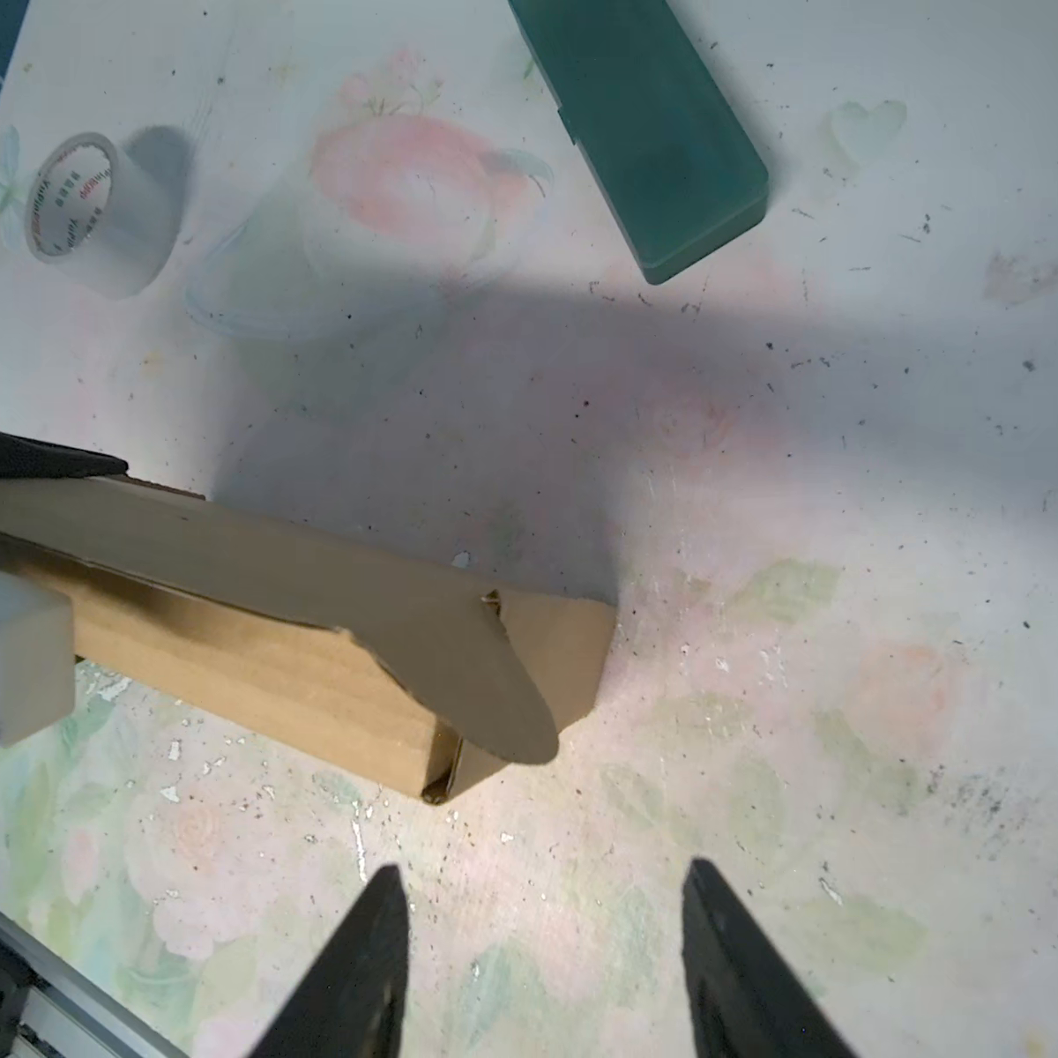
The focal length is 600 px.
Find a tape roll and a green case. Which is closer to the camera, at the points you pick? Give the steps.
Tape roll: pixel (112, 226), depth ≈ 40.8 cm
Green case: pixel (653, 126), depth ≈ 30.8 cm
Comparison: 30.8 < 40.8
Answer: green case
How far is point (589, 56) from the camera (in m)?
0.325
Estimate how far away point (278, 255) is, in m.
0.410
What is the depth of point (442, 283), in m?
0.365
